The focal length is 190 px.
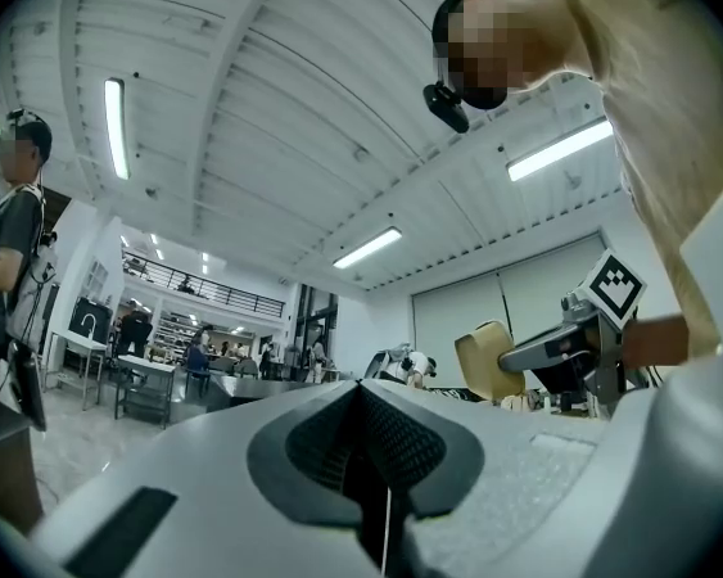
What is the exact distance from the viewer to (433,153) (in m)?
1.55

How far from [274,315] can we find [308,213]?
3715 mm

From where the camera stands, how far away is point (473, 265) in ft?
10.02

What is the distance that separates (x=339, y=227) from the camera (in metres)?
2.59

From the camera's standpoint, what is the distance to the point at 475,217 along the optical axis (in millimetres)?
2303

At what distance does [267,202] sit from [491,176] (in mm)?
2617

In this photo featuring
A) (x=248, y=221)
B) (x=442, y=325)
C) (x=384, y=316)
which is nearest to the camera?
(x=248, y=221)

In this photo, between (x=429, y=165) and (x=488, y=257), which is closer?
(x=429, y=165)

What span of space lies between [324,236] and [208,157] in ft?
5.92

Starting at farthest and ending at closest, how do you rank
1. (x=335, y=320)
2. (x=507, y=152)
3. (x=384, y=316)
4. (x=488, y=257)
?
(x=335, y=320) > (x=384, y=316) > (x=488, y=257) > (x=507, y=152)

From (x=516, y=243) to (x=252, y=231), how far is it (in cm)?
412.7

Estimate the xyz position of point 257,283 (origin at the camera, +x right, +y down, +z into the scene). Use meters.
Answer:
(-2.904, -0.147, 5.045)

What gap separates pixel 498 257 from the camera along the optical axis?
2750 mm

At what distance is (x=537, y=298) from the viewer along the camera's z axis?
2410mm

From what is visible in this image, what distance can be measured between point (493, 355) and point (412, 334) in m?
3.76

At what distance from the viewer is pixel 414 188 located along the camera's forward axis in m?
1.77

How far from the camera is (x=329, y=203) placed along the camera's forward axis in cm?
219.3

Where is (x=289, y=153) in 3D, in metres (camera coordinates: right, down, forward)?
(-0.688, -1.293, 1.556)

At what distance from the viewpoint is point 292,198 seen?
210.8 centimetres

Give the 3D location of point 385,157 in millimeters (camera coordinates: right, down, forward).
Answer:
(234, -1246, 1611)

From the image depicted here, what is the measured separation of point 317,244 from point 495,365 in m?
3.03

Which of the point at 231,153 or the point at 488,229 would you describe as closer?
the point at 231,153

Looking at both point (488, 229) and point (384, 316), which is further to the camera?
point (384, 316)
